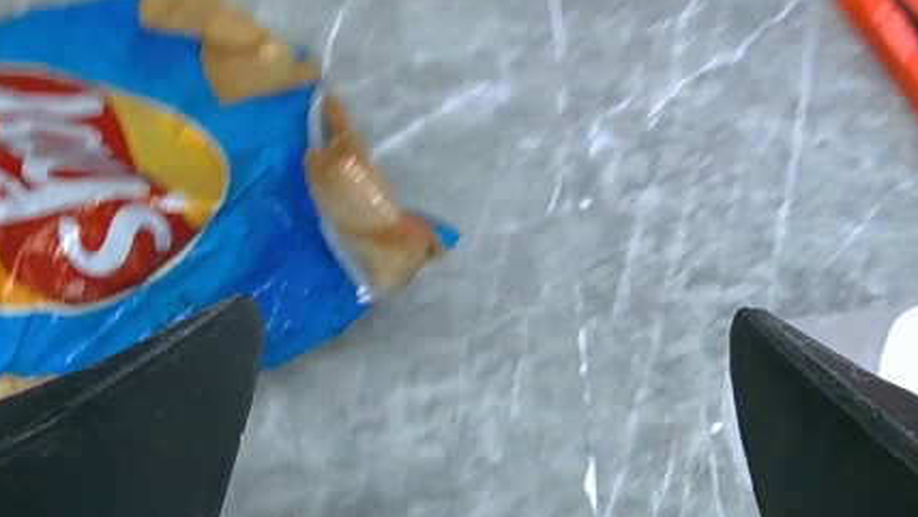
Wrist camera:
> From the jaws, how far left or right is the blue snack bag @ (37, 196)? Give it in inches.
Left 5.2 inches
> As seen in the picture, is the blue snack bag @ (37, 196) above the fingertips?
Yes
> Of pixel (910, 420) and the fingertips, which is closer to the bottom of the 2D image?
Pixel (910, 420)
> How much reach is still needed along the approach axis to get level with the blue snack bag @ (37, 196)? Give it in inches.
About 2.8 inches
